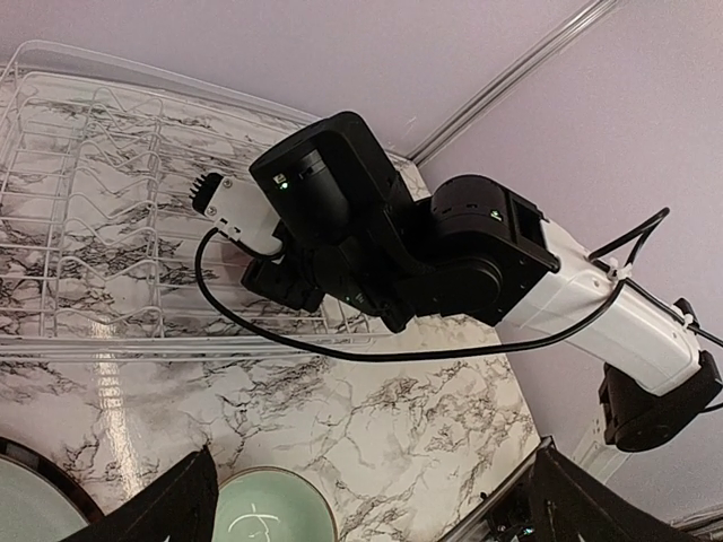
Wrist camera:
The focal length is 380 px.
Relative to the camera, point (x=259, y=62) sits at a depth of 20.7 inches.
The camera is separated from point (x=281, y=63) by 21.5 inches.
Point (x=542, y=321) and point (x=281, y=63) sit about 22.0 inches from each other.
